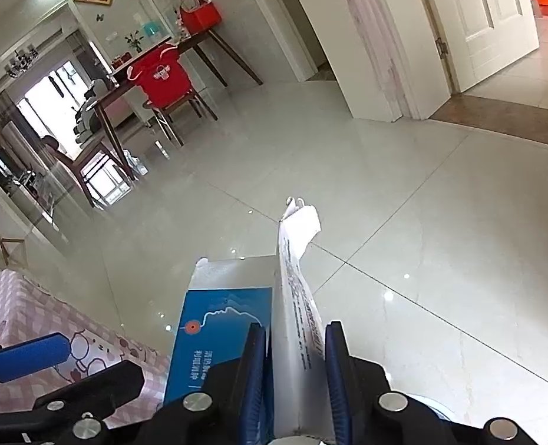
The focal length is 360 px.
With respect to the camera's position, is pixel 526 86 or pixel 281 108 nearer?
pixel 526 86

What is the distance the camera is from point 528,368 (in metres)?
0.597

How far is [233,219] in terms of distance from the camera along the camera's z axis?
5.265 ft

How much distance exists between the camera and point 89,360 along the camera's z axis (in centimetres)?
36.2

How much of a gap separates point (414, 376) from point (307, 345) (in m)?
0.753

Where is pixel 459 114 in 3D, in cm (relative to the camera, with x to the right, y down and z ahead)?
(79.5, -48.0, 138.2)

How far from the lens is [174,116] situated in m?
3.398

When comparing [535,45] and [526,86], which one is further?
[535,45]

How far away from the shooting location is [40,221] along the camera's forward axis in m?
3.879

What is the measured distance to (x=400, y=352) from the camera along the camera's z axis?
2.614 feet

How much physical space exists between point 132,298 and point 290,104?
61.85 inches

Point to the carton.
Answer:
(293, 286)

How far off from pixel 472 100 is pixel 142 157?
9.069 ft

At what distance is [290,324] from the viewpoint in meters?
0.119

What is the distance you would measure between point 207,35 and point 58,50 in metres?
2.618

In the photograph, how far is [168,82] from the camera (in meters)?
2.551

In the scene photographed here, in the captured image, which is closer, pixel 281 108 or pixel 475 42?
pixel 475 42

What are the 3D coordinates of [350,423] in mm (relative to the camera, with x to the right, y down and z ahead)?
(16, 44, 70)
